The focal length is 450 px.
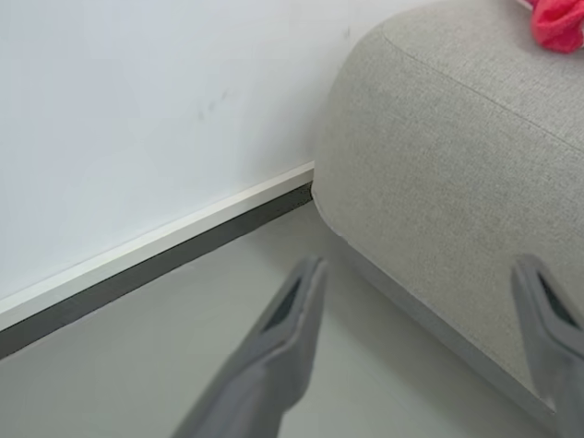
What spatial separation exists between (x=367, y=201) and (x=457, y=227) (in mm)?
110

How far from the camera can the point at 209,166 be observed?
573 mm

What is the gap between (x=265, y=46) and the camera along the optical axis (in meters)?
0.52

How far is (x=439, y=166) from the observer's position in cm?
37.6

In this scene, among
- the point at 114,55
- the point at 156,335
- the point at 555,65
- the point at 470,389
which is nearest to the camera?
the point at 555,65

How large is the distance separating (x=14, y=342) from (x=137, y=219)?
17.3 centimetres

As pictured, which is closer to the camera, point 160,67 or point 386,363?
point 160,67

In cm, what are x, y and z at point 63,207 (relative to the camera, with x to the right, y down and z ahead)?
(-21.1, -1.0, 48.7)

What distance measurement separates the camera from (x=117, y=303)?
1.940 ft

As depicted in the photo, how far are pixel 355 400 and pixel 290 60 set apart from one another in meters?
0.40

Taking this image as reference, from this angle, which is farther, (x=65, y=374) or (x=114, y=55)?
(x=65, y=374)

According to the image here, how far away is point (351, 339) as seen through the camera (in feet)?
1.83

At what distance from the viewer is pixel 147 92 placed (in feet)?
1.55

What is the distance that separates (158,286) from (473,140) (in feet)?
1.42

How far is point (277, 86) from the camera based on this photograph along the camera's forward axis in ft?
1.85

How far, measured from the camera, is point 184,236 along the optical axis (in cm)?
59.4

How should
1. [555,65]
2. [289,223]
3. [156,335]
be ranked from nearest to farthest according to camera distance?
[555,65]
[156,335]
[289,223]

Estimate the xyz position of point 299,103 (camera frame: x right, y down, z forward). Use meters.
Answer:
(0.012, -0.151, 0.608)

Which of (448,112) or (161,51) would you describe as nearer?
(448,112)

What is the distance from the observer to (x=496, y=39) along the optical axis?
1.245 feet

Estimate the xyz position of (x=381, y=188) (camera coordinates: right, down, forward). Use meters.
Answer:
(0.087, -0.031, 0.439)

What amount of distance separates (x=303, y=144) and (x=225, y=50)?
194mm

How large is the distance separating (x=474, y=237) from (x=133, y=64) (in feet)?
1.11
